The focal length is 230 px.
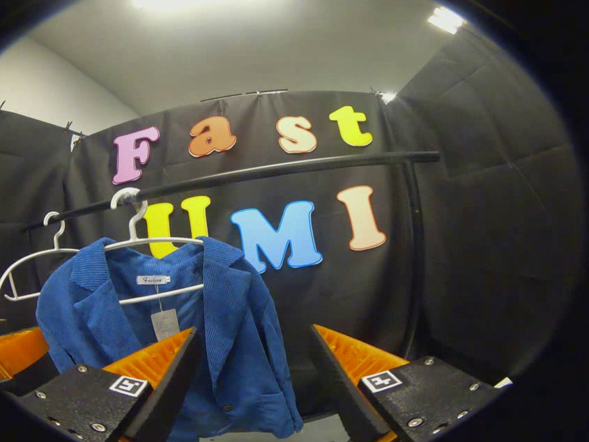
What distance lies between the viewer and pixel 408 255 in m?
0.897

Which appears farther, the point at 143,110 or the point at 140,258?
the point at 143,110

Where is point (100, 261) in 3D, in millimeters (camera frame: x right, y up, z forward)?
(-247, -58, 203)

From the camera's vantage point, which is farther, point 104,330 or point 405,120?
point 405,120

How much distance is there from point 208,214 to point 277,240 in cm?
30.2

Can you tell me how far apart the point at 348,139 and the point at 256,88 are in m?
2.106

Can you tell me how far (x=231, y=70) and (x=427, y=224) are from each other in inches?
100.67

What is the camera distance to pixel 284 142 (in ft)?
3.108

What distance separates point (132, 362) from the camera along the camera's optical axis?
67 millimetres

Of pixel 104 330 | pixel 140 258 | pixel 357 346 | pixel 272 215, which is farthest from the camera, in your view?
pixel 272 215

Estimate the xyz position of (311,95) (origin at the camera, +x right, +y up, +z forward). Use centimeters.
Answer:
(12.5, 77.0, 103.6)

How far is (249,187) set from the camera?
89.1cm

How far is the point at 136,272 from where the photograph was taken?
0.266 m

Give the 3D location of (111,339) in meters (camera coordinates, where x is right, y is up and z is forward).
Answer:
(-0.219, -0.171, 0.169)

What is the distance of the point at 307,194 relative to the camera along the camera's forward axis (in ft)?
3.000

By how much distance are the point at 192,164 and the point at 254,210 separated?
0.365 meters

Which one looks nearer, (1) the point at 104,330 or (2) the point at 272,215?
(1) the point at 104,330

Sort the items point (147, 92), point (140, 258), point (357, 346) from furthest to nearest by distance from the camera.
1. point (147, 92)
2. point (140, 258)
3. point (357, 346)

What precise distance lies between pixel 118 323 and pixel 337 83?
3104 millimetres

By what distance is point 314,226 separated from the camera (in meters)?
0.890

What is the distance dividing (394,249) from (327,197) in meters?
0.387

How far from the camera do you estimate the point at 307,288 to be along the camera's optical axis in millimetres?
836

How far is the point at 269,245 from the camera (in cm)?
85.5
